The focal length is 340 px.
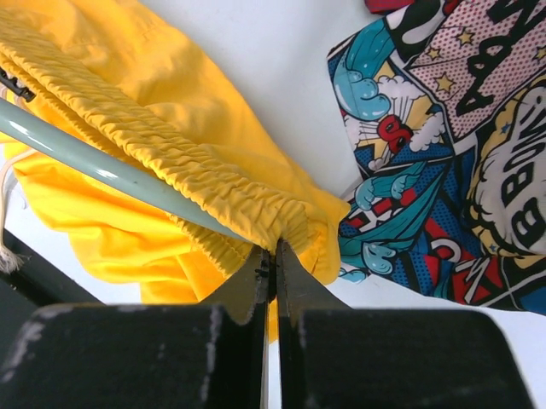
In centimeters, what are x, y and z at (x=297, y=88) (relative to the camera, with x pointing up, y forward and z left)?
(12.2, 34.2, -2.1)

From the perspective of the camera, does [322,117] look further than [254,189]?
Yes

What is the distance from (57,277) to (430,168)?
0.390m

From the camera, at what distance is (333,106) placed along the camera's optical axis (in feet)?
1.115

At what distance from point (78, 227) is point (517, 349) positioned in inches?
17.16

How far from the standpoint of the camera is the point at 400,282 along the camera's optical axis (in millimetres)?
285

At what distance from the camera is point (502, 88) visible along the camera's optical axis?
270mm

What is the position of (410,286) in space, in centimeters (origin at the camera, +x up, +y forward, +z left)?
(-6.8, 28.2, -11.4)

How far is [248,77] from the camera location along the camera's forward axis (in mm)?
346

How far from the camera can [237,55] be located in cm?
34.7

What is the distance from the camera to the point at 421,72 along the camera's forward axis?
329 millimetres

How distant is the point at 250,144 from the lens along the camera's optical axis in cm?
29.2

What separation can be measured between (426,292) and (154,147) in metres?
0.240

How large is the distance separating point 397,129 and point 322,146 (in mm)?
74

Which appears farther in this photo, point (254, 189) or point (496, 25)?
point (496, 25)

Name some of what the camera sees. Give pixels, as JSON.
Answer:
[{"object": "mint-green hanger", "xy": [85, 157]}]

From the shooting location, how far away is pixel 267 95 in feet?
1.128

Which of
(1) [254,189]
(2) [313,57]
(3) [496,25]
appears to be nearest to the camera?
(1) [254,189]
